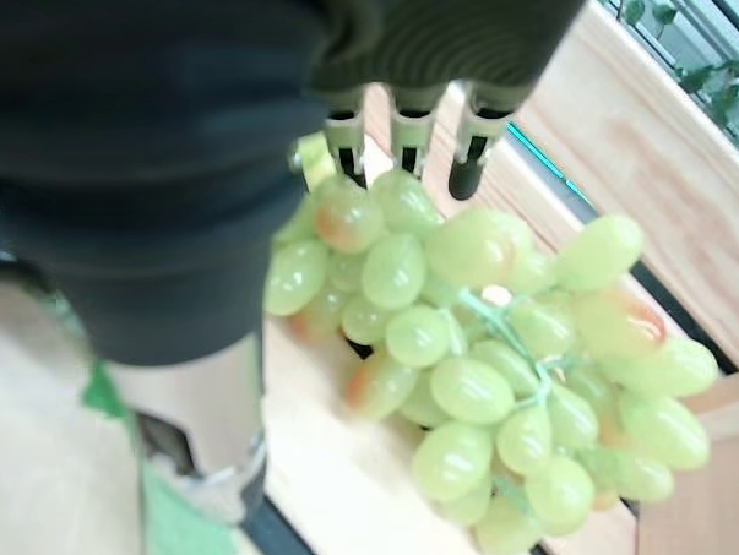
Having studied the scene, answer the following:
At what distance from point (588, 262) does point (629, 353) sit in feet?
0.119

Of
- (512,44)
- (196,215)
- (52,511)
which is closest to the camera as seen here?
(196,215)

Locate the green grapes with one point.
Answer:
(493, 359)

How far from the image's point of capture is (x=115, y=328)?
0.199 ft

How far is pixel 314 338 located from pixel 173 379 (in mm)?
120

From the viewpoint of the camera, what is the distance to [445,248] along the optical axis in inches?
5.74

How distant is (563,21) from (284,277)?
0.396ft

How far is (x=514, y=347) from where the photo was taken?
0.523 ft

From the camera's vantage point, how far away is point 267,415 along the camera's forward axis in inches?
6.66

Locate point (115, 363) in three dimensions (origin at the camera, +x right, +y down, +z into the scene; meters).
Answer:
(-0.045, 0.015, 0.066)

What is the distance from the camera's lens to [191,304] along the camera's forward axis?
0.198ft

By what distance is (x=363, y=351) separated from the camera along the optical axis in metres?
0.199

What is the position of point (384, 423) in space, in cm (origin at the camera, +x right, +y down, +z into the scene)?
(0.7, 7.3, 19.1)

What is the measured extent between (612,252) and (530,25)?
105 mm

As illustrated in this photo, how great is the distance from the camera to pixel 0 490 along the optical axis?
4.92 inches

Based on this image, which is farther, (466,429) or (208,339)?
(466,429)

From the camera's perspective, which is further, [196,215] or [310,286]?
[310,286]

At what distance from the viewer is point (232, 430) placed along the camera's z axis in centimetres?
8.0
